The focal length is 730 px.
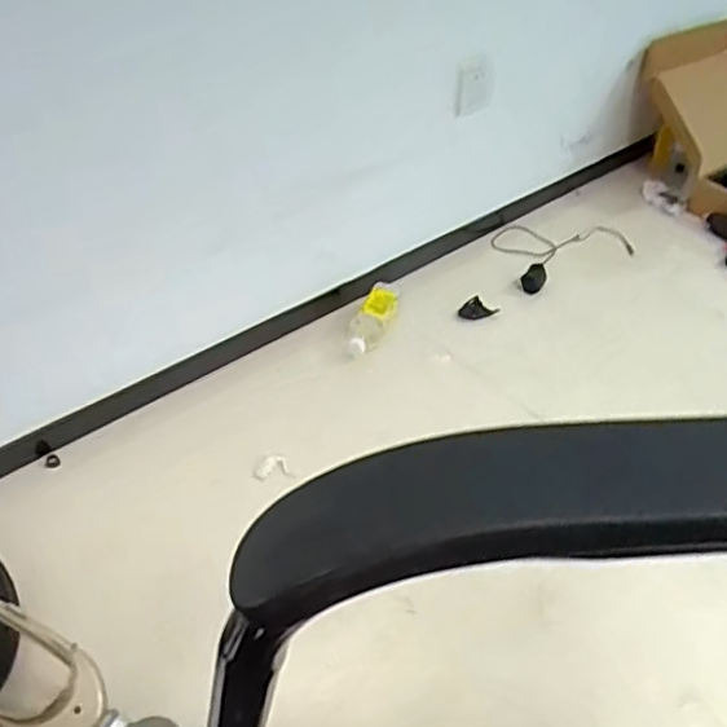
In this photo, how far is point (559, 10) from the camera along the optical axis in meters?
1.306

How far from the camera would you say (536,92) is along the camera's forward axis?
55.38 inches

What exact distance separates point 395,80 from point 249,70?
1.217 ft

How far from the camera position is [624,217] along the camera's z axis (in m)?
1.617

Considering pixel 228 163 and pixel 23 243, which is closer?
pixel 23 243

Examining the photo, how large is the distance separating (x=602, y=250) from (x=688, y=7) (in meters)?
0.554

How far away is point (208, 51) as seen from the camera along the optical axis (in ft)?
2.305

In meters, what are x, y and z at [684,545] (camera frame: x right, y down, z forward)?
(0.103, 0.058, 0.235)

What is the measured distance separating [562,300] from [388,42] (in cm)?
62.8

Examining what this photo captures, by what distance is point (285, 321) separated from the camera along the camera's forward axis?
4.148 feet

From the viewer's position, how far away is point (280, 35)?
82.5 centimetres

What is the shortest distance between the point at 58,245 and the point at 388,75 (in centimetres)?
54.1

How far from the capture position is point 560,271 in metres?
1.483

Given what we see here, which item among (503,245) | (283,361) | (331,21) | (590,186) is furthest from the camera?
(590,186)

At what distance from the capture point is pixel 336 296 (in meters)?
1.337

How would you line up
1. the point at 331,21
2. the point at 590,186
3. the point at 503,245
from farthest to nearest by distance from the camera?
the point at 590,186, the point at 503,245, the point at 331,21

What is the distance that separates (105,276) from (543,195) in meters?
1.013

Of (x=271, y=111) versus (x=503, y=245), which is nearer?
(x=271, y=111)

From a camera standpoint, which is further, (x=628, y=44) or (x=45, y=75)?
(x=628, y=44)

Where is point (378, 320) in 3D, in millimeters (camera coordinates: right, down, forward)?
(26, -76, 1278)

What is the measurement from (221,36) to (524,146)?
0.925 meters

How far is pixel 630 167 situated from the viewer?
181.3cm

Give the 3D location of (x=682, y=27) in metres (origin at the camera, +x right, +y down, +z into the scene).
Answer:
(0.698, -0.735, 1.605)
